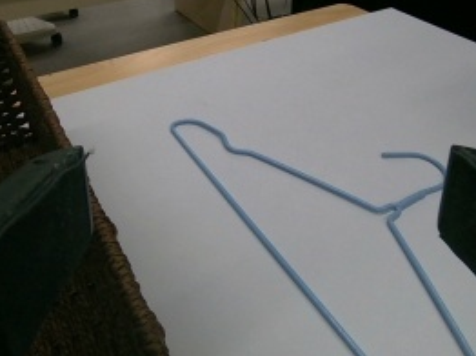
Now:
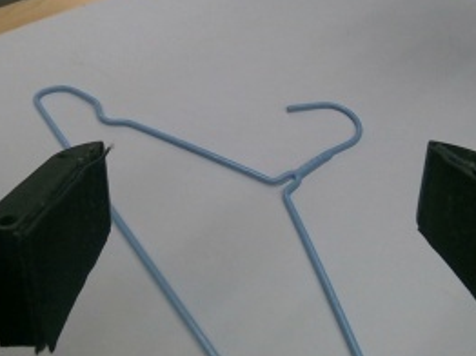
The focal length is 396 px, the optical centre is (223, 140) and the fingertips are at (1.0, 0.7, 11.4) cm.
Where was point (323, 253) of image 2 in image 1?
[428, 272]
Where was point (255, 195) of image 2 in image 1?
[364, 220]
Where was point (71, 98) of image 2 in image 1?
[201, 130]
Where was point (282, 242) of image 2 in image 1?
[392, 259]
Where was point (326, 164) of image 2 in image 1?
[421, 201]
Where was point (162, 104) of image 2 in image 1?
[276, 141]
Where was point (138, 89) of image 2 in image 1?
[255, 128]
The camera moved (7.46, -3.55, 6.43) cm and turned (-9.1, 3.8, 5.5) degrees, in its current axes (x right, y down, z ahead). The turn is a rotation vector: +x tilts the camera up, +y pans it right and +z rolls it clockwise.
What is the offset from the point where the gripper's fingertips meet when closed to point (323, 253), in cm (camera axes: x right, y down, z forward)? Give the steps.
Match in image 1: (428, 272)
Lens distortion: small
Without the rotation = (428, 272) rotated by (9.1, -3.8, -5.5) degrees = (397, 185)
Parallax in x = 397 - 323 = 74 px
Pixels from centre = 397 - 223 = 174 px
Depth = (focal length * move right - pixels from centre * move ahead) / parallax = (396 * 7.46 - 174 * 6.43) / 74 = (2954.16 - 1118.82) / 74 = 1835.34 / 74 = 24.8 cm
Right of the camera = (x - centre x) * depth / focal length = (323 - 223) * 24.8 / 396 = 6.3 cm
Down from the camera = (y - centre y) * depth / focal length = (253 - 140) * 24.8 / 396 = 7.1 cm
From the fingertips = (right, down, depth) - fingertips = (6.3, 7.1, 24.8) - (1.0, 0.7, 11.4) = (5.3, 6.4, 13.4) cm
Would closing now pinch that exact spot? no
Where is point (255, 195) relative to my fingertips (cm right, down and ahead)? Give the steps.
Match in image 1: (364, 220)
Lens distortion: small
Without the rotation = (364, 220) rotated by (9.1, -3.8, -5.5) degrees = (337, 143)
Parallax in x = 337 - 255 = 82 px
Pixels from centre = 337 - 223 = 114 px
Depth = (focal length * move right - pixels from centre * move ahead) / parallax = (396 * 7.46 - 114 * 6.43) / 82 = (2954.16 - 733.02) / 82 = 2221.14 / 82 = 27.1 cm
Right of the camera = (x - centre x) * depth / focal length = (255 - 223) * 27.1 / 396 = 2.2 cm
Down from the camera = (y - centre y) * depth / focal length = (195 - 140) * 27.1 / 396 = 3.8 cm
From the fingertips = (right, down, depth) - fingertips = (2.2, 3.8, 27.1) - (1.0, 0.7, 11.4) = (1.2, 3.1, 15.7) cm
Would closing now pinch that exact spot? no
